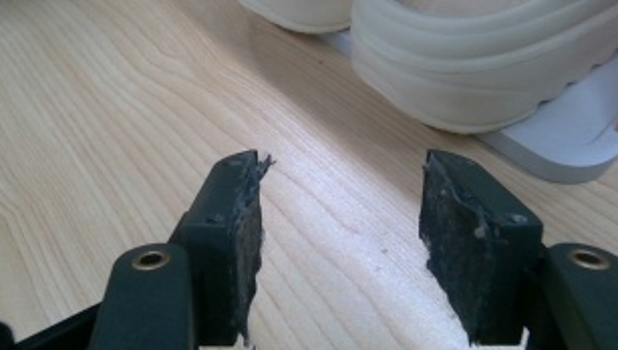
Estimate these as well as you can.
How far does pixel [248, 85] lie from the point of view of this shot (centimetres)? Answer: Its depth is about 23.6 cm.
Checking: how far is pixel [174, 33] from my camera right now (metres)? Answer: 0.270 m.
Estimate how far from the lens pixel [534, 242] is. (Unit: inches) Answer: About 2.9 in.
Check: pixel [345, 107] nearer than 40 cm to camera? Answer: yep
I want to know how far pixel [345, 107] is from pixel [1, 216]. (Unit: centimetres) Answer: It's about 17.9 cm.
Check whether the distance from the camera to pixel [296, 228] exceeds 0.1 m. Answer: yep
